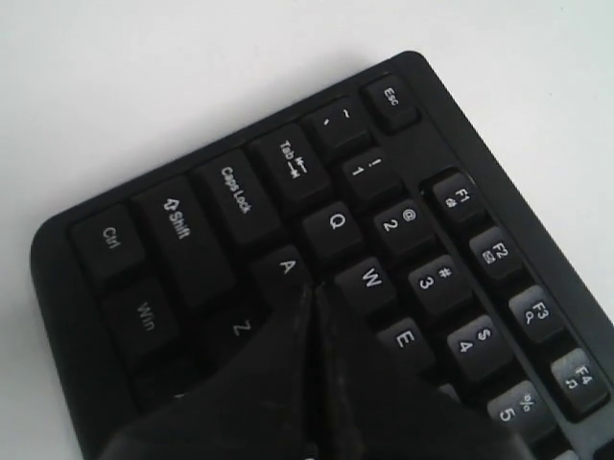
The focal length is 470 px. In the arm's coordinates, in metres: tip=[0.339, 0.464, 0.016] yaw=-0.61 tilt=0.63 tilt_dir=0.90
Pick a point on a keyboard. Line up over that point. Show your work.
Keyboard: at (366, 189)
Where the gripper would land: (310, 344)
Error right in the picture ≈ 0.016 m
Error up in the picture ≈ 0.045 m
Picture right, in the arm's axes = (cos(yaw), sin(yaw)) = (cos(-0.61), sin(-0.61)) = (0.820, -0.573)
Picture up, in the arm's axes = (-sin(yaw), cos(yaw)) = (0.573, 0.820)
Move = error right * picture right + error up * picture up = 0.016 * (0.820, -0.573) + 0.045 * (0.573, 0.820) = (0.039, 0.028) m
Target = tip + move = (0.339, 0.464) + (0.039, 0.028) = (0.378, 0.492) m
Distance to move = sqrt(0.039^2 + 0.028^2) = 0.048 m
Lined up already (within 0.02 m)? 0.048 >= 0.02, so no
